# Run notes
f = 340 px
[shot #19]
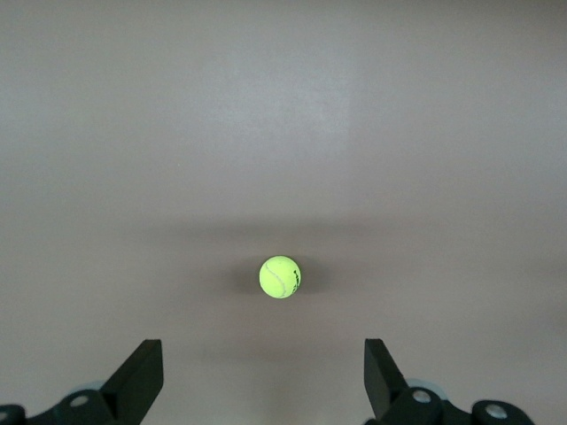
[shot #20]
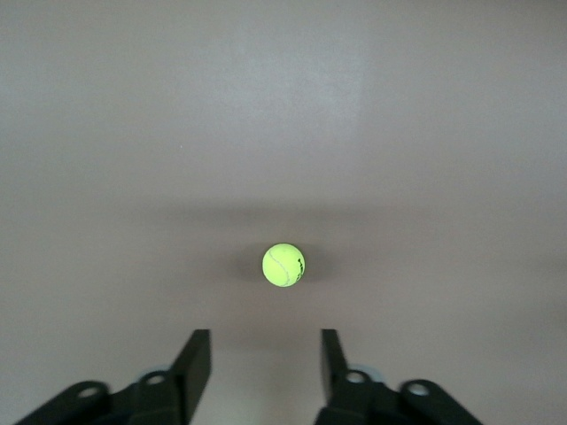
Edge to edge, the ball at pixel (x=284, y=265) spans 0.07 metres.
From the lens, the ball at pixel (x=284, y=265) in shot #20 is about 0.50 metres away.
